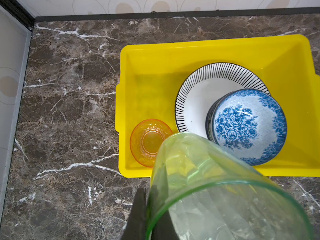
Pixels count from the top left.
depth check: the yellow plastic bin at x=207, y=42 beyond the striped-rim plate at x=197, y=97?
no
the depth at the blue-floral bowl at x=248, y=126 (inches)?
10.7
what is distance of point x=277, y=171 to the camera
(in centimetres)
24.4
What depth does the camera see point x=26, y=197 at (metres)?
0.314
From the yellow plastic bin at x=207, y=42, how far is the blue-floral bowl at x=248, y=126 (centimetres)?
17.3
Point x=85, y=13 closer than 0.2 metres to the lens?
no
